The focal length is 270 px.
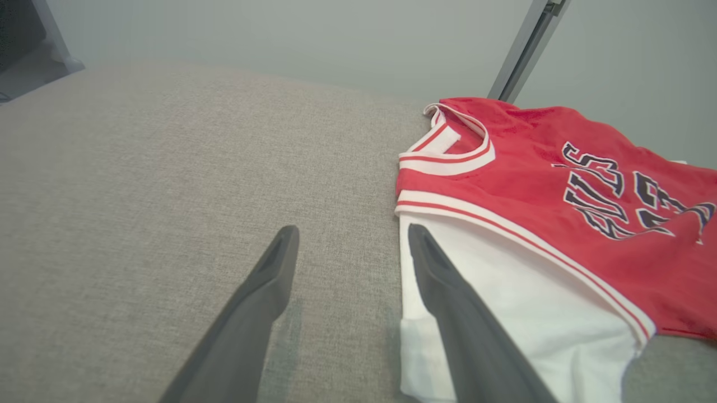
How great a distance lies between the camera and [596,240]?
18.6 cm

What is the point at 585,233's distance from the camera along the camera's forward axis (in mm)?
187

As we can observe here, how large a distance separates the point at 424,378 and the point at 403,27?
608mm

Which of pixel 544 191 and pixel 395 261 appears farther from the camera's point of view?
pixel 544 191

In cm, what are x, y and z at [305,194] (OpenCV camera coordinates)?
(-3.6, -1.5, 18.7)

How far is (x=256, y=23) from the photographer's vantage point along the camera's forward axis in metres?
0.533

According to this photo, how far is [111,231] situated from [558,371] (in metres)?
0.244

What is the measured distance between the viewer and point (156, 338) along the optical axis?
119mm

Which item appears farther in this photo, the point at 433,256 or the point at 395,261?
the point at 395,261

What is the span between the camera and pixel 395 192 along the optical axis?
19.2 centimetres

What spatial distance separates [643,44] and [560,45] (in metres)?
0.171

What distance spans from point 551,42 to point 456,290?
70.6 cm

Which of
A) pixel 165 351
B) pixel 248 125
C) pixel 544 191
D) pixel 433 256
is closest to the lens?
pixel 433 256

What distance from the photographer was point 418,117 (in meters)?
0.306

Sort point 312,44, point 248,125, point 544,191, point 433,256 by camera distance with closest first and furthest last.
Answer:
point 433,256 < point 544,191 < point 248,125 < point 312,44

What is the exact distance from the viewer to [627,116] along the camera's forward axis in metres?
0.628

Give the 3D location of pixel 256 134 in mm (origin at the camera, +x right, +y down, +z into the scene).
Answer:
(-85, -69, 229)

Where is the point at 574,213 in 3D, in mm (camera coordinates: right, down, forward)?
(159, -2, 197)

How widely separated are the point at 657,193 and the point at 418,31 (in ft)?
1.569

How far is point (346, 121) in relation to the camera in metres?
0.266

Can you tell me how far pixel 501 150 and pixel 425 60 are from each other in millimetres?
406

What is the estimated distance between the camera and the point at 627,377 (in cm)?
13.7

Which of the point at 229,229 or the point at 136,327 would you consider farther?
the point at 229,229
